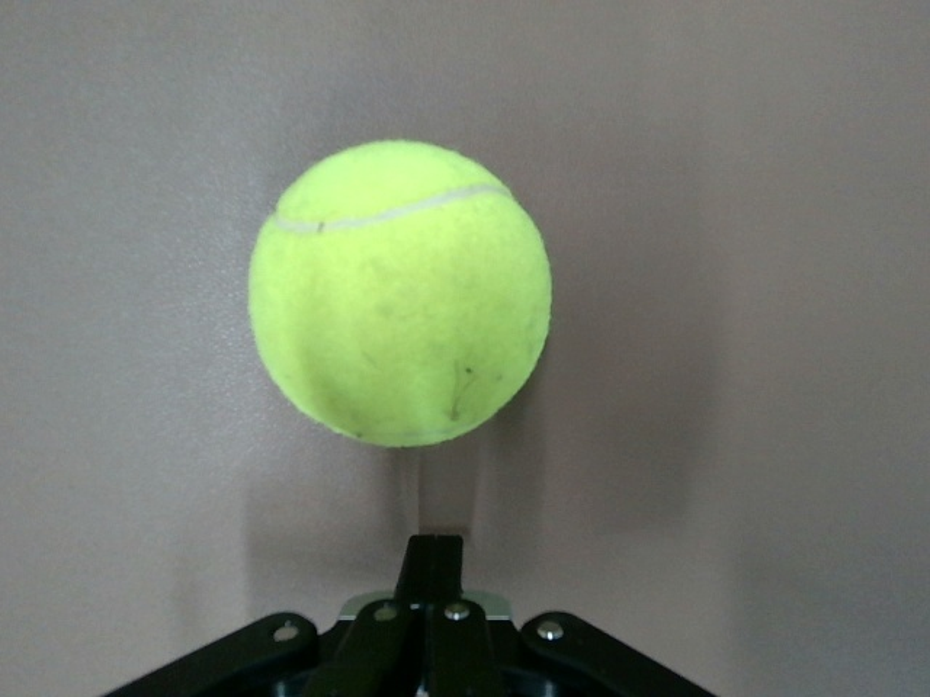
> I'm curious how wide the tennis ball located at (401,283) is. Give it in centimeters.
6.3 centimeters
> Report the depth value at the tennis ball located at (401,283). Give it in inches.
4.2 inches
